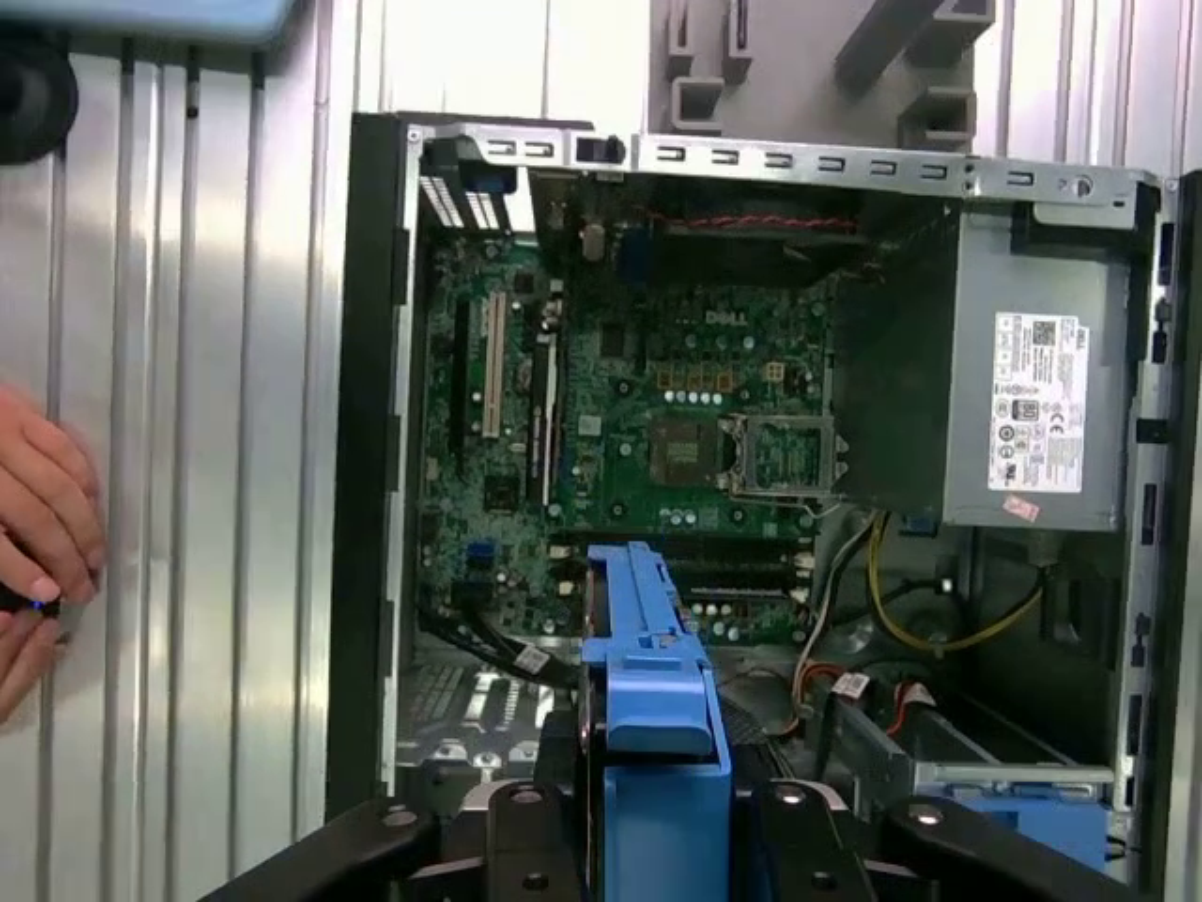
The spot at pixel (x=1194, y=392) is 6.4 inches above the tabletop.
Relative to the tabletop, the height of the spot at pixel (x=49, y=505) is 1.4 inches.
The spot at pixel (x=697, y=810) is 13.8 inches above the tabletop.
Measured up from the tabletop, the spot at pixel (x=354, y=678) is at 6.8 inches.
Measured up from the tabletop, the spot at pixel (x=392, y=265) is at 6.8 inches.
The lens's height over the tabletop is 18.7 inches.
